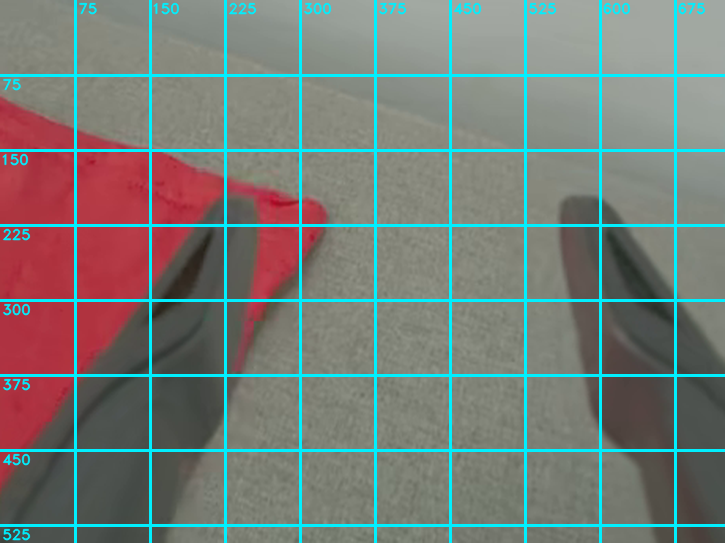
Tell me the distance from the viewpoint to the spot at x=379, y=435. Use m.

0.263m.

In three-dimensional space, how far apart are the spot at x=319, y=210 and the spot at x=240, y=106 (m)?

0.074m

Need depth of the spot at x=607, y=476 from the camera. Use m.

The spot at x=607, y=476 sits about 0.263m away.

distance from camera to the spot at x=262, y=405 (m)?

That's 0.265m.

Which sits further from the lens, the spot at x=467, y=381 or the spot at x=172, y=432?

That's the spot at x=467, y=381.

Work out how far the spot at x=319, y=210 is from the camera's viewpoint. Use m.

It's 0.304m away.

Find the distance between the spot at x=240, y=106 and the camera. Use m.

Roughly 0.344m from the viewpoint.

